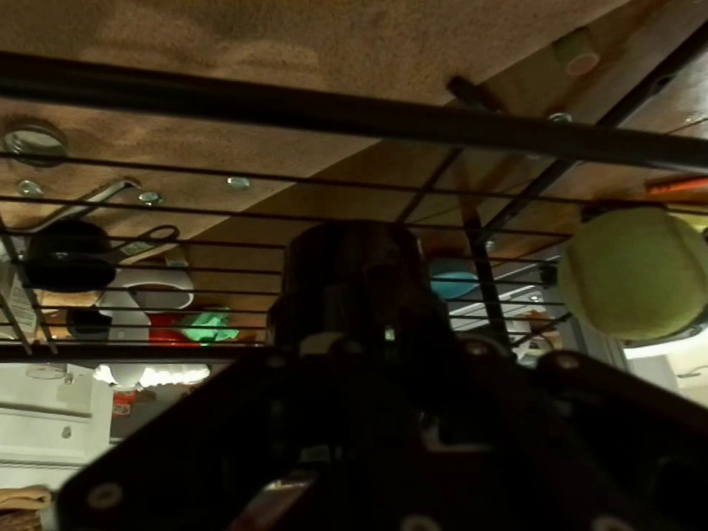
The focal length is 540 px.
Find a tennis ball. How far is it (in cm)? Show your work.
Pixel: (639, 273)
Edges: (605, 335), (671, 213)
Size in pixels = sqrt((671 - 605)^2 + (335 - 213)^2) = 139 px
Real size ≈ 6.4 cm
Depth = focal length * real size / size in pixels = 540 * 6.4 / 139 = 24.9 cm
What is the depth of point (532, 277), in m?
0.621
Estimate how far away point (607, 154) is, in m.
0.213
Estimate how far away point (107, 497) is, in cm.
8.2
